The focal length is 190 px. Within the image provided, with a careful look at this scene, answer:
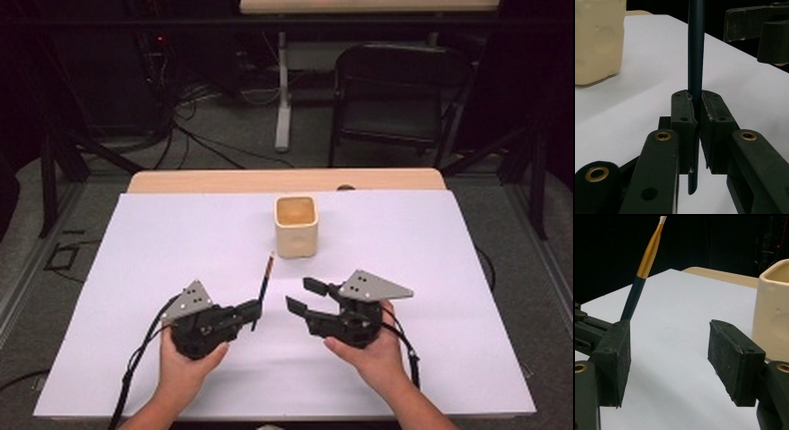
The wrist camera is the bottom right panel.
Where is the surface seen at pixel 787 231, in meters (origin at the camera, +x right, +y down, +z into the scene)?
(0.863, -0.758, 1.736)

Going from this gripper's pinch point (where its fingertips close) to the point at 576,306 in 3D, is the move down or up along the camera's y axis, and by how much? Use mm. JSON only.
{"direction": "up", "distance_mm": 22}

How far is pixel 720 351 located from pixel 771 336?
170 millimetres

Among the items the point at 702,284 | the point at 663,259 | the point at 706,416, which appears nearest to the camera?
the point at 706,416

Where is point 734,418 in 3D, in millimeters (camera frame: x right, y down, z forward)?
(53, 97, 207)

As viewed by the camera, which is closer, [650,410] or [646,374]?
[650,410]

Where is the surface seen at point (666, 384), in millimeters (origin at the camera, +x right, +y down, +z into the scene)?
(-21, 78, 248)

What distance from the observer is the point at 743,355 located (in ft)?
0.25

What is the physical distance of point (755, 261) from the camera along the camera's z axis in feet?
5.32

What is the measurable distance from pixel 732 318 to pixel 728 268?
4.524 ft

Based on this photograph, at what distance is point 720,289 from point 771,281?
0.26 metres

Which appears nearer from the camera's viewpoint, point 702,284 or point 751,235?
point 702,284

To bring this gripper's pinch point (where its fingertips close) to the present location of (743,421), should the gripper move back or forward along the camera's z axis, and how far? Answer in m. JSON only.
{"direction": "forward", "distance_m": 0.092}

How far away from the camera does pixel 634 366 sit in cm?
27.8

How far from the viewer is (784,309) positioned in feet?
0.71

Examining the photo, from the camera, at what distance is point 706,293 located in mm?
460

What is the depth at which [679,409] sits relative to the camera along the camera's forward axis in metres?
0.22

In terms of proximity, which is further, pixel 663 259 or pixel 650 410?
pixel 663 259

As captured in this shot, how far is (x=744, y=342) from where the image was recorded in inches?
3.30

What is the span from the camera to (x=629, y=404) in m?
0.23

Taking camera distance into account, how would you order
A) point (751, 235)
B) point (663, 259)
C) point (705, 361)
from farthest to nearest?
point (663, 259), point (751, 235), point (705, 361)

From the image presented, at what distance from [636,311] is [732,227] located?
1324 mm

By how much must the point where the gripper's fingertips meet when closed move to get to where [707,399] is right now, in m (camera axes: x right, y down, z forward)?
(0.036, 0.081, 0.115)

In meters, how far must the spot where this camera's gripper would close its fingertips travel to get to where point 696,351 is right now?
0.19

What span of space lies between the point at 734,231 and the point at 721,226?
0.10 m

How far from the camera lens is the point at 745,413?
0.21 metres

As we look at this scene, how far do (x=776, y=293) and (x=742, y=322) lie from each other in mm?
138
